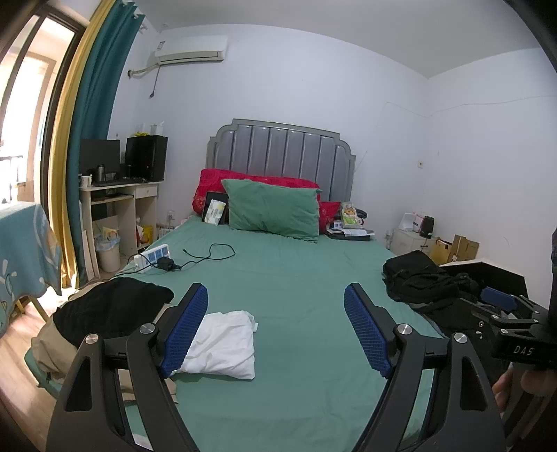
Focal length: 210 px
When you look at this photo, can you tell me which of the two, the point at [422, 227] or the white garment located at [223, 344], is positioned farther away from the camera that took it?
point at [422, 227]

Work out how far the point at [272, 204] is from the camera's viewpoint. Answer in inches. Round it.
57

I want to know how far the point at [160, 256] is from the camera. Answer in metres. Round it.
0.81

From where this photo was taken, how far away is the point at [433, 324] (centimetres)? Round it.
55

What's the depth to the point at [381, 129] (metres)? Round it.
2.02

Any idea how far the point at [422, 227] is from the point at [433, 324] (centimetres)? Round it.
195

